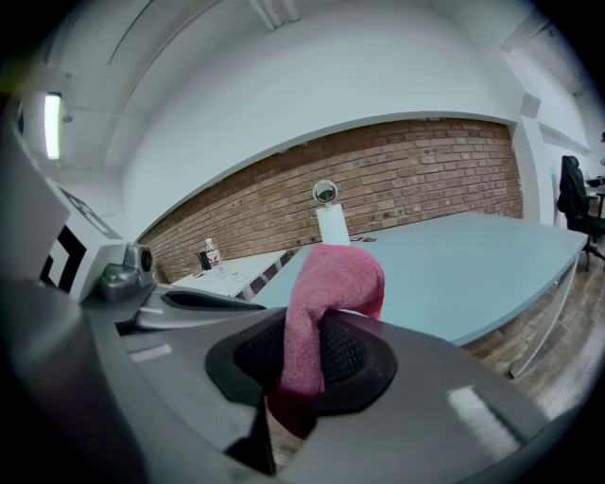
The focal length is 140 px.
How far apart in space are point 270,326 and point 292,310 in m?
0.018

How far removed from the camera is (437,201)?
71.1 cm

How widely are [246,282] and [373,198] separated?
84.3 cm

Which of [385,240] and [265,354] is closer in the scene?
[265,354]

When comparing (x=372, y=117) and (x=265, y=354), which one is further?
(x=372, y=117)

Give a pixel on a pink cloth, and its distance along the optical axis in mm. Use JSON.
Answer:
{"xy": [325, 303], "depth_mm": 84}

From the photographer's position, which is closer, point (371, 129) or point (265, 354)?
point (265, 354)

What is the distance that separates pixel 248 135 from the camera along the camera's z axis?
799 mm

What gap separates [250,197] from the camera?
1.023 metres

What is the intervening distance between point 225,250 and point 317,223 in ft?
2.814

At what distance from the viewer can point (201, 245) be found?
126.6 cm

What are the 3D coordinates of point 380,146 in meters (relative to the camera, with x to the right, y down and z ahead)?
(0.468, -0.563, 0.743)

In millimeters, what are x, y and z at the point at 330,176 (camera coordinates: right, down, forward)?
(160, -389, 859)

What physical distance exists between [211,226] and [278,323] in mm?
1401

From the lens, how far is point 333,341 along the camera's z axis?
0.074m

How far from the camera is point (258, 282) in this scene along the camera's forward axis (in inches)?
25.89

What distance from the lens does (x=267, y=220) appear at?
1.023 m

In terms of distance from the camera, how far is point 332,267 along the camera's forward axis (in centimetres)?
9.7
